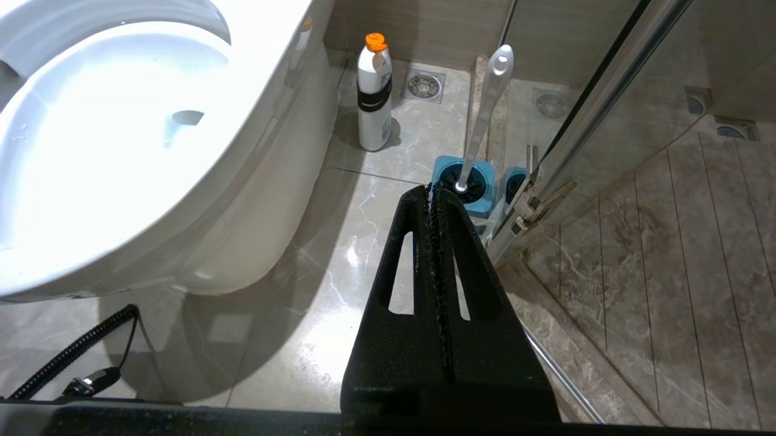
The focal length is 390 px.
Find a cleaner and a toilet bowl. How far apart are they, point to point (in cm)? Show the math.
Cleaner: at (376, 82), depth ≈ 68.2 cm
Toilet bowl: at (168, 94), depth ≈ 59.6 cm
Gap in the image plane ≈ 31.7 cm
Depth gap = 68.2 - 59.6 = 8.6 cm
Total distance = √(gap in the image plane² + depth gap²) = √(31.7² + 8.6²) = 32.8 cm
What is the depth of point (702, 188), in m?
0.816
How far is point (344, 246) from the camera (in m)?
0.754
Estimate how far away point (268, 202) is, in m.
0.651
